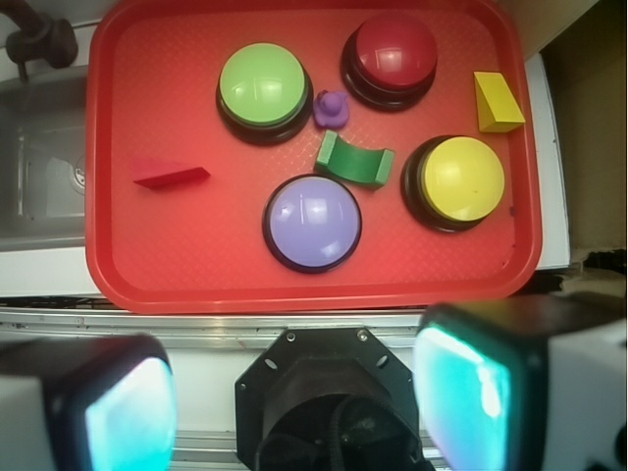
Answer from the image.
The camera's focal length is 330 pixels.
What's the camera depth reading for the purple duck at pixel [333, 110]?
28.4 centimeters
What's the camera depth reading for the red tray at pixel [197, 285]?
29.5 centimeters
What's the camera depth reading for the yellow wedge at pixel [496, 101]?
28.9 centimeters
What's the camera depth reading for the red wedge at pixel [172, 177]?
27.6 centimeters
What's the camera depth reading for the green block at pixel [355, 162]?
28.4 centimeters
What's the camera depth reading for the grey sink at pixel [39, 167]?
30.6 centimeters
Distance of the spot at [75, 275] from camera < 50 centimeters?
yes
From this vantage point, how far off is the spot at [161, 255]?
29.3 centimeters
